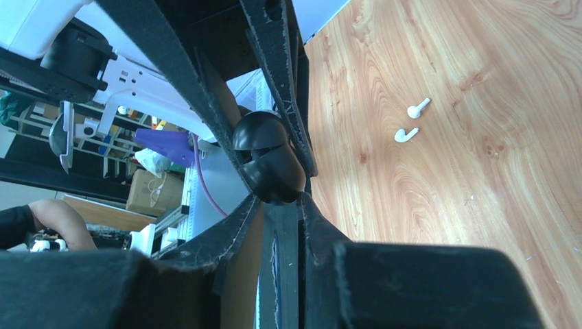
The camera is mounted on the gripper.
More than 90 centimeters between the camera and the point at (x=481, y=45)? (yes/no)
No.

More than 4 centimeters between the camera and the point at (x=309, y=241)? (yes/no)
Yes.

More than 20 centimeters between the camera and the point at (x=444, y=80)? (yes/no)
Yes.

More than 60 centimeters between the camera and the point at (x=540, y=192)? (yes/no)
No.

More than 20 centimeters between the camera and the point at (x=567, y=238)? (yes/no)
Yes.

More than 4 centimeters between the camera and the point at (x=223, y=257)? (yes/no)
Yes.

